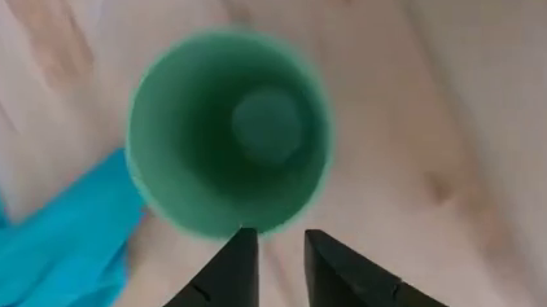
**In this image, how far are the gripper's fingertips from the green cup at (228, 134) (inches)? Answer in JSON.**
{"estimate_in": 7.5}

